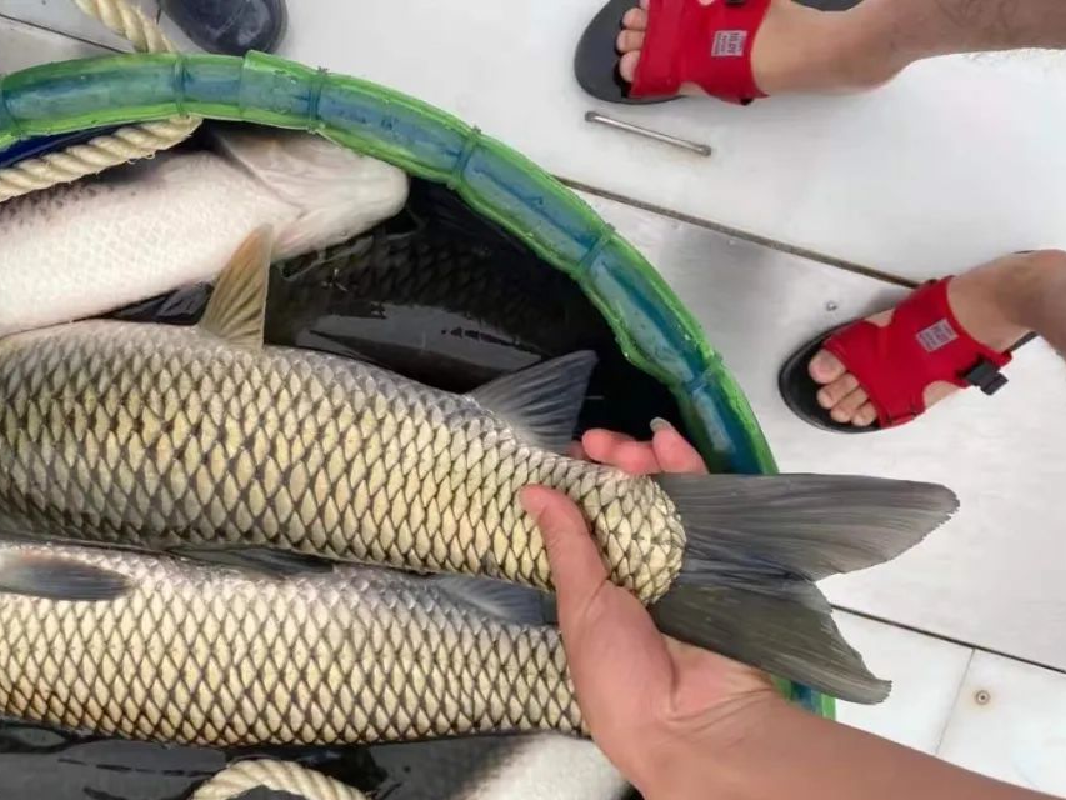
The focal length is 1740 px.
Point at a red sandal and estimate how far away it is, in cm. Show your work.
Position in the image: (896, 361)
Opposite edges: (780, 391), (1010, 354)
Span in the image = √((1010 - 780)² + (391 - 354)²) = 233 px
Physical span ≈ 19.0 cm
Distance from the camera = focal length · physical span / span in the image = 1740 · 19.0 / 233 = 141.9 cm
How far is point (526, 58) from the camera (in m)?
1.452
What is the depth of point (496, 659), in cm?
129.5
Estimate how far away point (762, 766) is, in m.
1.072
